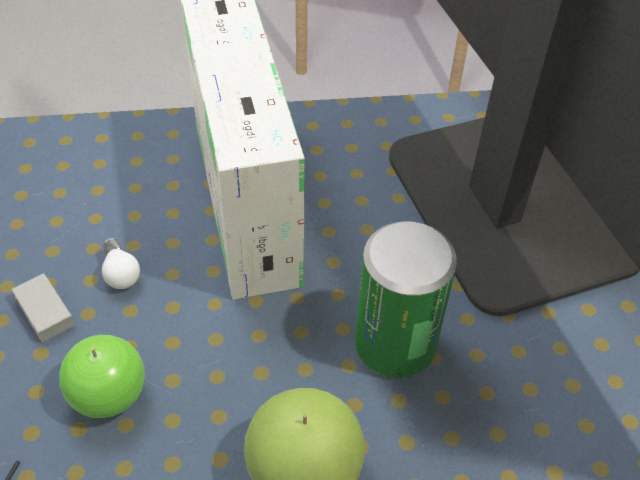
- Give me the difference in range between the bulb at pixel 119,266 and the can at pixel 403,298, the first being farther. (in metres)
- 0.116 m.
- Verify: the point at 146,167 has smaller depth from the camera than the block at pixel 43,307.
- No.
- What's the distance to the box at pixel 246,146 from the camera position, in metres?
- 0.607 m.
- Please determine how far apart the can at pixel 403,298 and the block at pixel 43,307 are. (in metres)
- 0.302 m.
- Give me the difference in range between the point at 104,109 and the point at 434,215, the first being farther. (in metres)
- 1.238 m.
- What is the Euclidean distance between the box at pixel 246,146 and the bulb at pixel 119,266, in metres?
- 0.170 m.
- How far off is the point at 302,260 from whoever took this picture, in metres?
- 0.694 m.
